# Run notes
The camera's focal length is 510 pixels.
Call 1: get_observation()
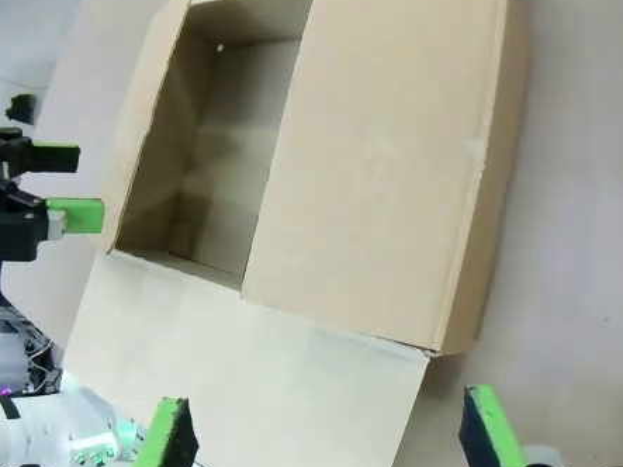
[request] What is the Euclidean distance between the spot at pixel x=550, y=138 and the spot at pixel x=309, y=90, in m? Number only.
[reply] 0.192
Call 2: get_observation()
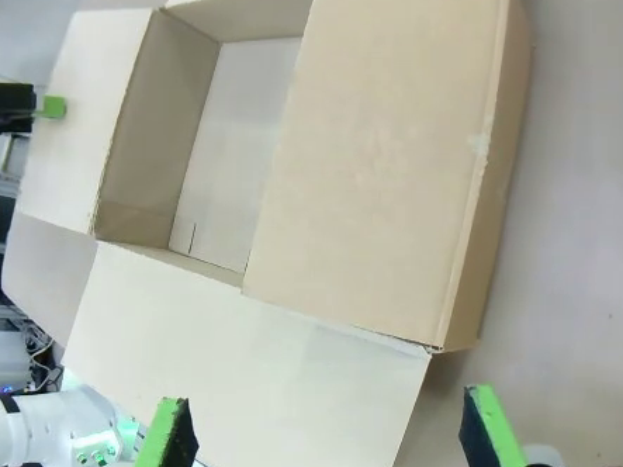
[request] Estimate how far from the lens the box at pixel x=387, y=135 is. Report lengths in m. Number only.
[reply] 0.289
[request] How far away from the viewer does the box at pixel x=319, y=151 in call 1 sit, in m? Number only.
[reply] 0.300
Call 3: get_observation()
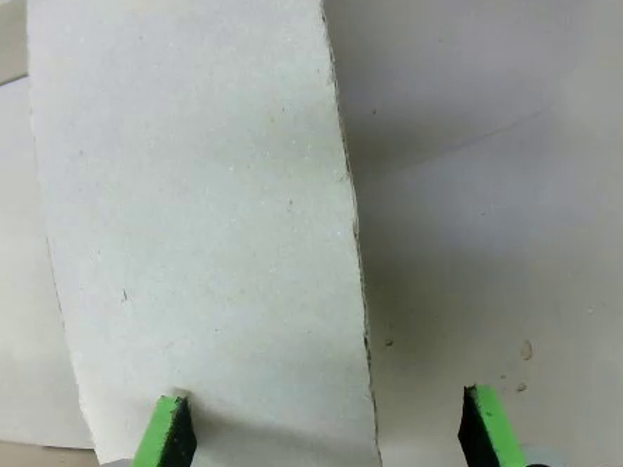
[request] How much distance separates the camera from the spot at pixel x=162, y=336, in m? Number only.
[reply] 0.153
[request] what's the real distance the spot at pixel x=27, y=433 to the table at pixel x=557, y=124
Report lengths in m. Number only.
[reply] 0.389
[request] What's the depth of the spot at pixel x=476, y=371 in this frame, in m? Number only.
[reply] 0.259
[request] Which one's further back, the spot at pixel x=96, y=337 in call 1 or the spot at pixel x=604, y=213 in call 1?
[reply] spot at pixel x=96, y=337 in call 1
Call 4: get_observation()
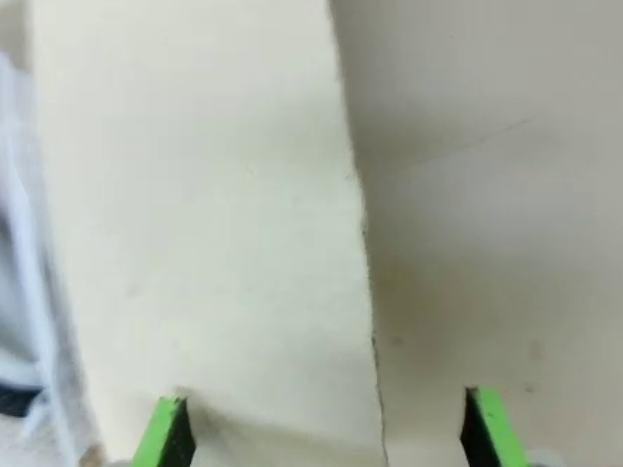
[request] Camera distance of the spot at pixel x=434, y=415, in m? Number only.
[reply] 0.264
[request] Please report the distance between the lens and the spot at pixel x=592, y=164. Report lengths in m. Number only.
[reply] 0.239
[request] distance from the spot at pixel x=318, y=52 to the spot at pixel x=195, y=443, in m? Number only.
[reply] 0.128
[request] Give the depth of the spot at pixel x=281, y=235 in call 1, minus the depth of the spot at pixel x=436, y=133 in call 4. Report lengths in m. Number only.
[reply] 0.052
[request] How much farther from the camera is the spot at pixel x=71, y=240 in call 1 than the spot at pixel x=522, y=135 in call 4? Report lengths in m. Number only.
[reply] 0.423
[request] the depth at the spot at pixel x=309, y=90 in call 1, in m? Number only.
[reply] 0.304
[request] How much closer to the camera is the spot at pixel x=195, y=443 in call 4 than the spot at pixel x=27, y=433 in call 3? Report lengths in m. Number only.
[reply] 0.143
